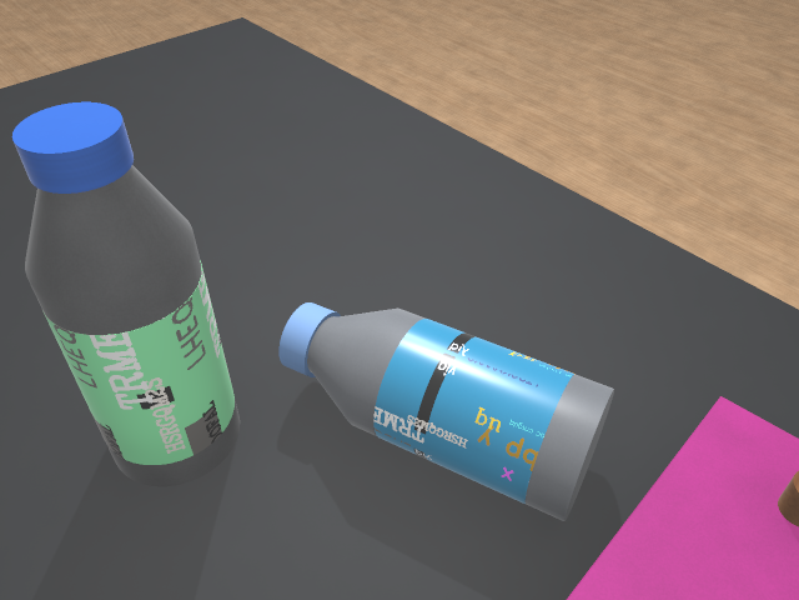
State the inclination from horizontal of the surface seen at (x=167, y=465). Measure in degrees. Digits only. 89
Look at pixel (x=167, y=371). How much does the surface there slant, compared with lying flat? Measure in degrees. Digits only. 90
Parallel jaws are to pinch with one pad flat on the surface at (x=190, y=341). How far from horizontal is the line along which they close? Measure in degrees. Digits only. 0
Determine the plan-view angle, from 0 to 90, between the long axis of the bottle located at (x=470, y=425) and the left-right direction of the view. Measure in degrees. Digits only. 29
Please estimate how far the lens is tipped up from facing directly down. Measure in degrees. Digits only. 47
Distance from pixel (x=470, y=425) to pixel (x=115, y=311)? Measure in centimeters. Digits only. 12
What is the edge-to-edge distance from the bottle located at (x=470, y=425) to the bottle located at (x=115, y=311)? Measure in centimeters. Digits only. 2
